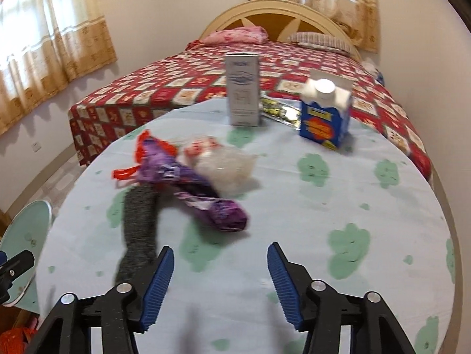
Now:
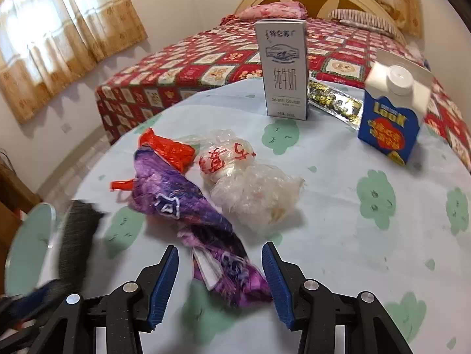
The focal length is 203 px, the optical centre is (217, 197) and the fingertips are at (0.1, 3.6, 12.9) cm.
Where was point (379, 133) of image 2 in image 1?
[313, 129]
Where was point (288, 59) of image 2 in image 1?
[245, 82]
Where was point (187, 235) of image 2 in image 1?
[181, 193]
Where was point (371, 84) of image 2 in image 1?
[304, 95]
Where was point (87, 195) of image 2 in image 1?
[86, 186]
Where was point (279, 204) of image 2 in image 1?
[242, 169]
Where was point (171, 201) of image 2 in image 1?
[172, 169]
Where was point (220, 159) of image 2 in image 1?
[200, 147]
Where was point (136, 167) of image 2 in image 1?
[145, 150]
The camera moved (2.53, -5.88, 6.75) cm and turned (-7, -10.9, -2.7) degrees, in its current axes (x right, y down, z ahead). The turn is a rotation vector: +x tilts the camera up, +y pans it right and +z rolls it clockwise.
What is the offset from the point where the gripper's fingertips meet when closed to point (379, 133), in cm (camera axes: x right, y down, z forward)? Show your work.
In image 1: (313, 129)
Lens distortion: too large to triangulate
Estimated depth ≈ 16.2 cm
Right of the camera ≈ 17.9 cm
Down from the camera ≈ -7.1 cm
From the fingertips = (right, down, depth) - fingertips = (17.9, -7.1, 16.2) - (0.1, 3.6, 12.9) = (17.8, -10.7, 3.3) cm
Between the fingers? no
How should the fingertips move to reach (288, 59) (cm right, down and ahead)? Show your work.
In image 1: (245, 82)
Lens distortion: too large to triangulate
Estimated depth ≈ 17.7 cm
Right of the camera ≈ 7.8 cm
Down from the camera ≈ -15.4 cm
From the fingertips = (right, down, depth) - fingertips = (7.8, -15.4, 17.7) - (0.1, 3.6, 12.9) = (7.7, -19.0, 4.8) cm
Between the fingers? no
